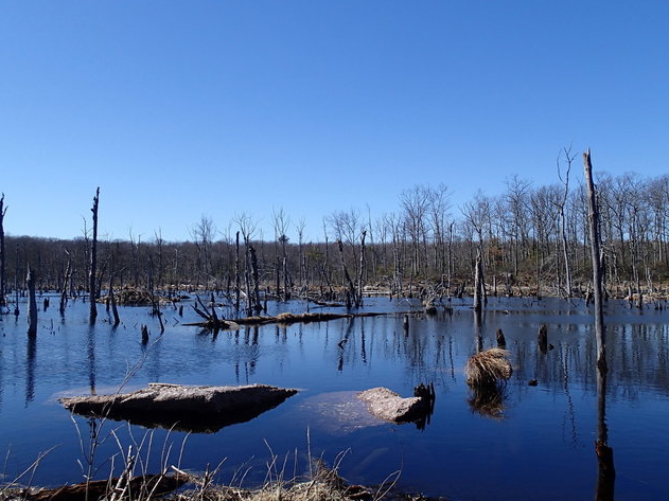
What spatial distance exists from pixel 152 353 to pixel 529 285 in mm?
53553

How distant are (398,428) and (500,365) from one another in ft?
19.2

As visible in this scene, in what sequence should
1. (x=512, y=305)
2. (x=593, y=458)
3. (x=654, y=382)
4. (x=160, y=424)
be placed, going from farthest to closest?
(x=512, y=305) > (x=654, y=382) > (x=160, y=424) > (x=593, y=458)

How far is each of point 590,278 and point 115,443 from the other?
63.5 meters

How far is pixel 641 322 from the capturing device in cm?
3118

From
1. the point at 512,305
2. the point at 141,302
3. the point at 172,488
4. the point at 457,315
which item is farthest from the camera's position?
the point at 141,302

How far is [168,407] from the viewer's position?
12.3 metres

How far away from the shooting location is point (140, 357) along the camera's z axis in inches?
819

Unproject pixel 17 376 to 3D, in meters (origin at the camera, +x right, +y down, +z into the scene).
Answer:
(-10.40, 4.16, 16.80)

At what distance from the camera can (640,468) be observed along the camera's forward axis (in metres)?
8.91

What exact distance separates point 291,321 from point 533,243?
53021mm

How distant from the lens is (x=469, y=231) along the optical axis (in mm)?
75031

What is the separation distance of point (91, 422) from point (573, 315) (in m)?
34.2

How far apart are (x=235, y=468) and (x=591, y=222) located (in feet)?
44.7

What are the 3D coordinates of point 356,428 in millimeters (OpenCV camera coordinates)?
(480, 3872, 11175)

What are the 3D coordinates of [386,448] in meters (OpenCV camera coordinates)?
(1.00, 3.83, 9.94)

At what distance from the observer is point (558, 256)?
206 ft

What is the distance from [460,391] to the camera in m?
15.2

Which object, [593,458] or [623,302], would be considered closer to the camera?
[593,458]

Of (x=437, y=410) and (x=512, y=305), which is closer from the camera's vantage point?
(x=437, y=410)

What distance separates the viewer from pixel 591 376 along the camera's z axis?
16.8m

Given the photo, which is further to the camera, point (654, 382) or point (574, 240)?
point (574, 240)

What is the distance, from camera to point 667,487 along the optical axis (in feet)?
26.5
